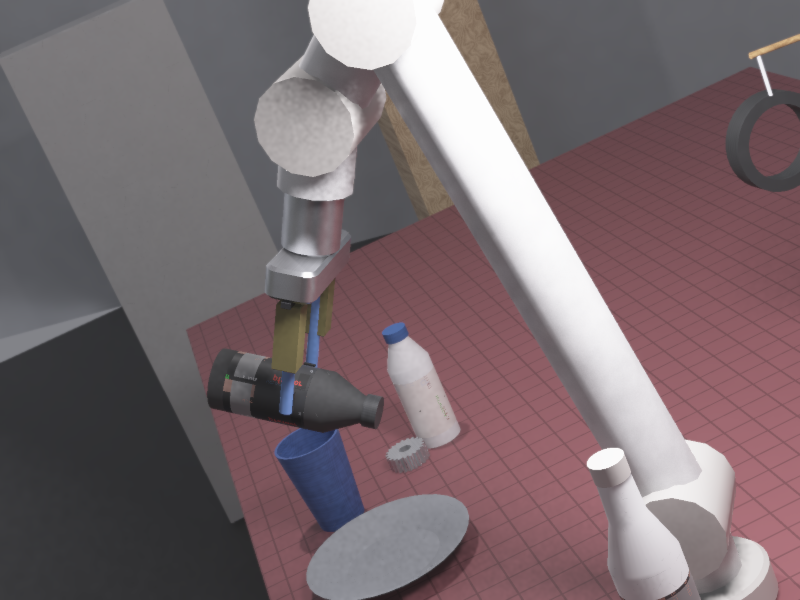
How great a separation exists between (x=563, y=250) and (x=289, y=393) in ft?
0.921

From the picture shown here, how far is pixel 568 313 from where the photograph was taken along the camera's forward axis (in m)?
1.214

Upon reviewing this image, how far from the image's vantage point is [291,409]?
132.6cm

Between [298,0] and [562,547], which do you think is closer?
[562,547]

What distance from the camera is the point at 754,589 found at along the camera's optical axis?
1.280m

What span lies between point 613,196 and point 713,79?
2636 mm

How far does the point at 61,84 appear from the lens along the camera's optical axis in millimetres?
3433

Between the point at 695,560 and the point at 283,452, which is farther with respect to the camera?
the point at 283,452

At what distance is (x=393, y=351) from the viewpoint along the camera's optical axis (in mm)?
1807

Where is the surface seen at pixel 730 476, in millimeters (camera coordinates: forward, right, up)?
(1312, 290, -155)

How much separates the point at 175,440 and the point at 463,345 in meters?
2.534

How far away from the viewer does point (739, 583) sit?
4.231 ft

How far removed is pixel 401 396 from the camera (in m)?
1.824

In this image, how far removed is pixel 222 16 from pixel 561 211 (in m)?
3.121

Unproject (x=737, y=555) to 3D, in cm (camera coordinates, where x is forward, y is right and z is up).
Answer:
(130.7, 29.5, -22.3)

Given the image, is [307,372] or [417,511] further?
[417,511]

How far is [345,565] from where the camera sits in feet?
5.404
